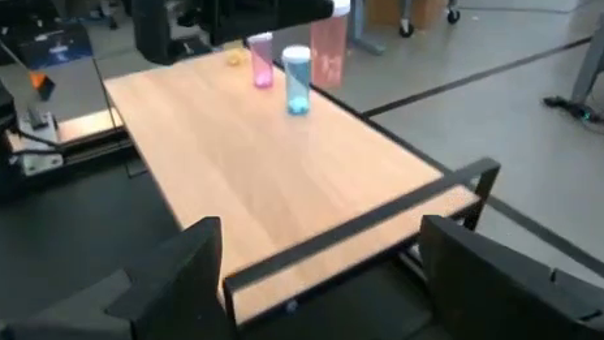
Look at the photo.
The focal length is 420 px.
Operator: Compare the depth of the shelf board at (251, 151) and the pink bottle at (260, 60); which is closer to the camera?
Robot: The shelf board is nearer the lens.
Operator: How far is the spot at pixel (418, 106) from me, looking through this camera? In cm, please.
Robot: About 252cm.
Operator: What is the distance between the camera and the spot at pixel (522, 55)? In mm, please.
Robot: 3077mm.
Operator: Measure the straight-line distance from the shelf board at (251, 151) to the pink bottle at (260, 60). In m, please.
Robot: They're about 0.14m apart.
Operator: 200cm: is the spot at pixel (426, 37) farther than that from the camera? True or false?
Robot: True.
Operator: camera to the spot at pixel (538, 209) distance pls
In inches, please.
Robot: Somewhere near 69in.
